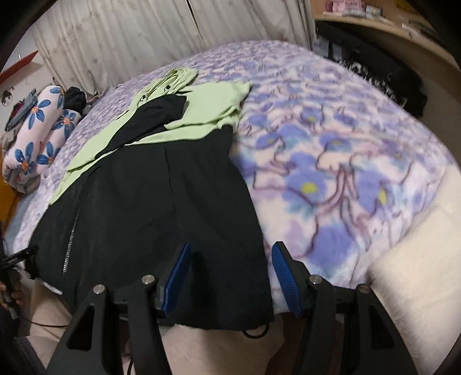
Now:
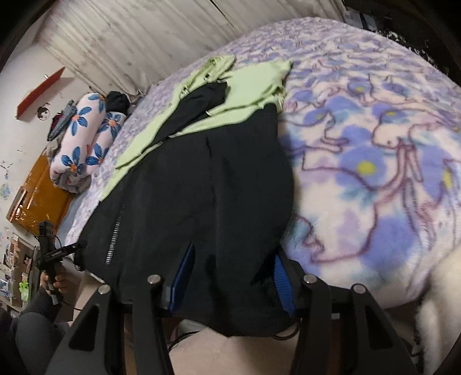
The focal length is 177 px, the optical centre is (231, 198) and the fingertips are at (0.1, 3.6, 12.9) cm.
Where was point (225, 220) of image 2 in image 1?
[187, 229]
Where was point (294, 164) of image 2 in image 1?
[247, 182]
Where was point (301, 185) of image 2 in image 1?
[252, 200]
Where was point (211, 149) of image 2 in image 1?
[169, 162]
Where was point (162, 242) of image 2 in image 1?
[122, 250]
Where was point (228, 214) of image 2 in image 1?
[189, 224]
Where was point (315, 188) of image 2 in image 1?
[265, 203]
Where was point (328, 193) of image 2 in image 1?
[276, 207]
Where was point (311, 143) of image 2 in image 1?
[262, 165]
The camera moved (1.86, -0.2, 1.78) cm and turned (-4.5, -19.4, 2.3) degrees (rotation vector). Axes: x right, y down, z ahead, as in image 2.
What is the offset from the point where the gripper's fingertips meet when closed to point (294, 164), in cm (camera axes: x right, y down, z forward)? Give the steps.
Match in image 1: (247, 182)
Lens distortion: too large to triangulate
Depth by eye ≈ 15.3 cm
Right of the camera ≈ 5.7 cm
Down from the camera ≈ -3.1 cm
From the fingertips = (right, down, depth) - fingertips = (5.7, -3.1, 15.3) - (0.1, 3.6, 12.9) = (5.6, -6.7, 2.4) cm
Between the fingers? no
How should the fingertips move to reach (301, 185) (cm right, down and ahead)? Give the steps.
Match in image 1: (252, 200)
Lens distortion: too large to triangulate
Depth by eye ≈ 13.3 cm
Right of the camera ≈ 5.6 cm
Down from the camera ≈ -1.1 cm
From the fingertips = (right, down, depth) - fingertips = (5.6, -1.1, 13.3) - (0.1, 3.6, 12.9) = (5.5, -4.7, 0.4) cm
Between the fingers? no
